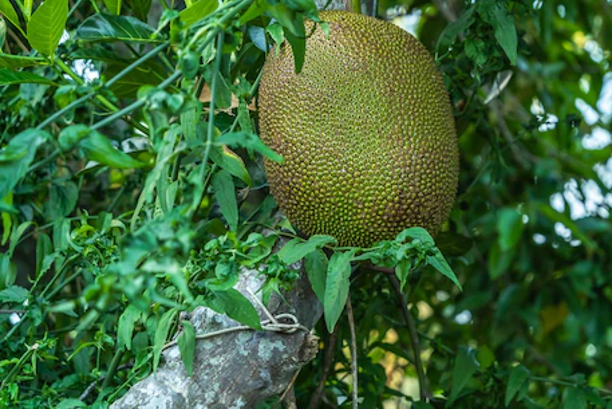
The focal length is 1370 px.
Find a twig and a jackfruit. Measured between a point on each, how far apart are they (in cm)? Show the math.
Twig: at (263, 323), depth ~ 185.6 cm
Jackfruit: at (358, 132), depth ~ 186.6 cm
Difference in the image plane ~ 28.9 cm
Depth difference = 186.6 - 185.6 = 1.0 cm
Distance = sqrt(difference in the image plane**2 + depth difference**2) = sqrt(28.9**2 + 1.0**2) = 28.9 cm
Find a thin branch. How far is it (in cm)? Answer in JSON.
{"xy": [413, 338], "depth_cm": 230.6}
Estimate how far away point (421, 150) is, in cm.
189.6
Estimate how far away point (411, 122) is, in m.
1.90
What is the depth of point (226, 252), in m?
1.69
